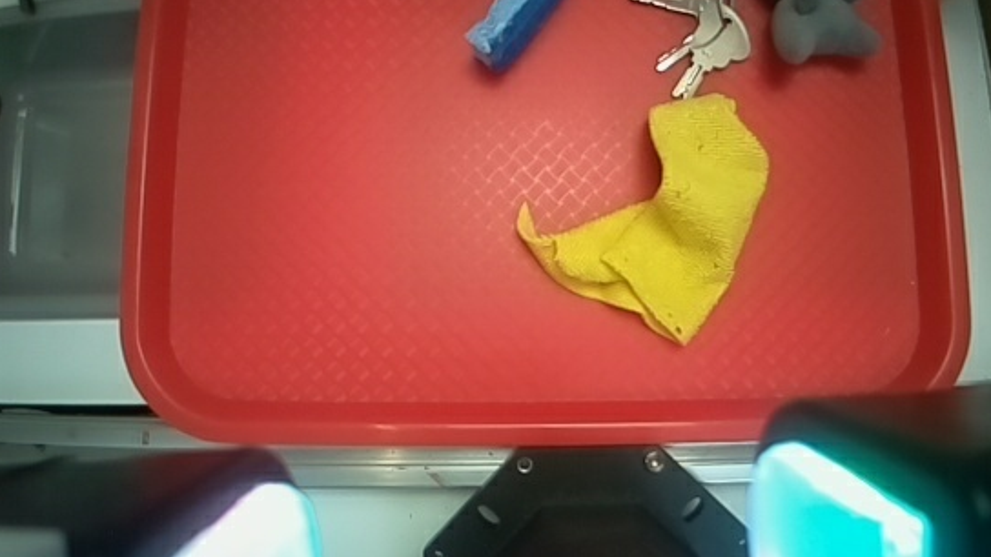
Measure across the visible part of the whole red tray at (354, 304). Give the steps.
Actual size ≈ 41.1 cm
Edges: (130, 147), (953, 147)
Size in the image = 953 − 130 = 823 px
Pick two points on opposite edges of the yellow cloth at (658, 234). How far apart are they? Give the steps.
Actual size ≈ 10.8 cm
Edges: (577, 294), (766, 155)
Size in the image = √((766 − 577)² + (294 − 155)²) = 235 px
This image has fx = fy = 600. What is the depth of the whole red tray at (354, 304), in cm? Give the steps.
Depth = focal length × actual size ÷ size in the image = 600 × 41.1 ÷ 823 = 30.0 cm
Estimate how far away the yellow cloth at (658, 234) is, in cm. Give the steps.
Depth = focal length × actual size ÷ size in the image = 600 × 10.8 ÷ 235 = 27.6 cm
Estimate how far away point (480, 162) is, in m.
0.299
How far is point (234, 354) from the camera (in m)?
0.290
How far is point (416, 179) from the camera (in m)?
0.298
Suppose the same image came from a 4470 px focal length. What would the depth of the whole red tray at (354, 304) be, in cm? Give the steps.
Depth = focal length × actual size ÷ size in the image = 4470 × 41.1 ÷ 823 = 223.2 cm
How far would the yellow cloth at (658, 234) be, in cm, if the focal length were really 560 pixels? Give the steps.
Depth = focal length × actual size ÷ size in the image = 560 × 10.8 ÷ 235 = 25.7 cm
